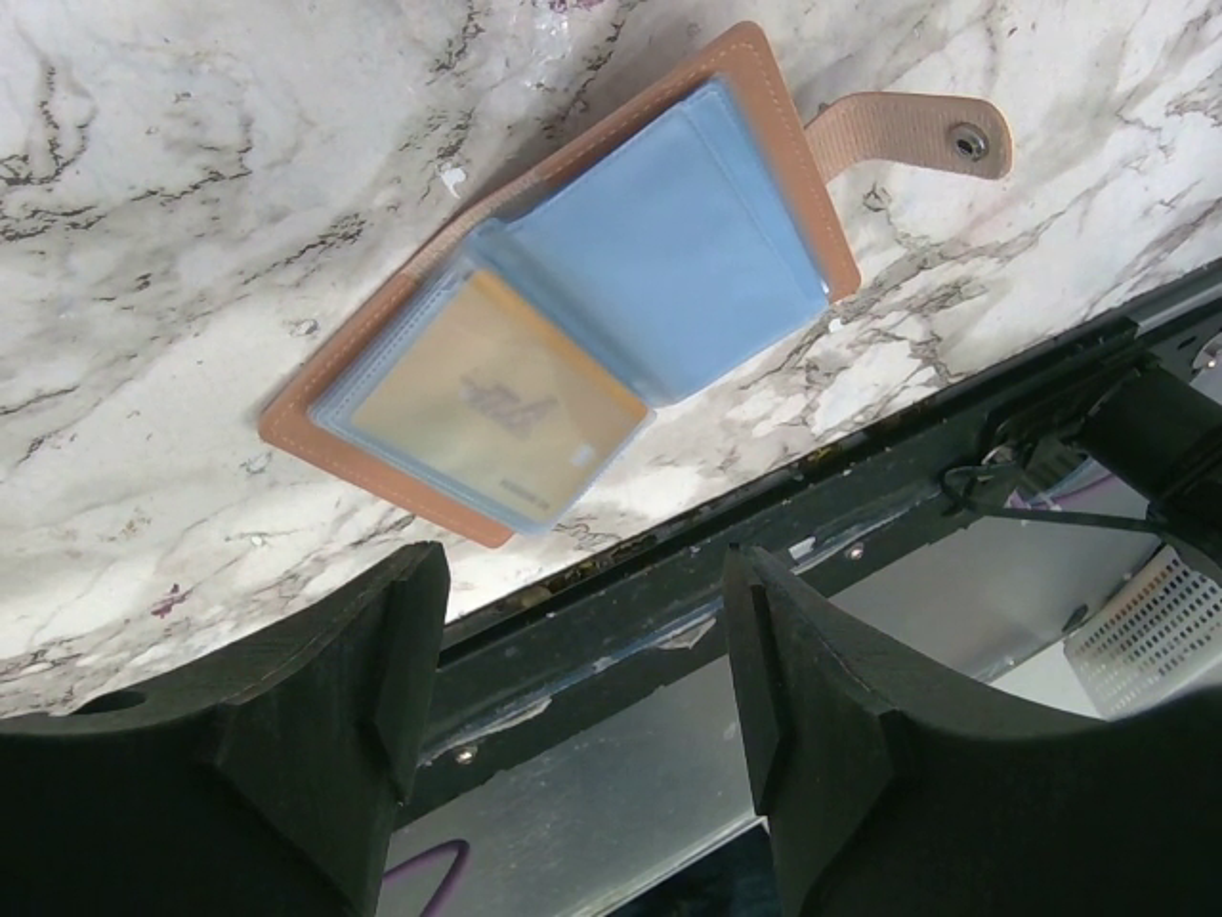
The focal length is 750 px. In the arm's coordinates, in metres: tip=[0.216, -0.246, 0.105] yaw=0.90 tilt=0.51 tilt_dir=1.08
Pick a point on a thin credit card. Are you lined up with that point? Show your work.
Thin credit card: at (472, 396)
Where the gripper would land: (447, 352)
Gap right in the image ≈ 0.004 m
Gap up in the image ≈ -0.017 m
Image right, in the arm's axes = (cos(yaw), sin(yaw)) = (cos(0.90), sin(0.90)) = (0.622, 0.783)
Image up, in the arm's axes = (-sin(yaw), cos(yaw)) = (-0.783, 0.622)
Move = gap right × image right + gap up × image up = 0.004 × (0.622, 0.783) + (-0.017) × (-0.783, 0.622) = (0.016, -0.007) m
New position = tip + move = (0.216, -0.246) + (0.016, -0.007) = (0.232, -0.253) m
Length of the move = √(0.016² + (-0.007)²) = 0.017 m
Lined up (within 0.02 m)? 0.017 < 0.02, so yes
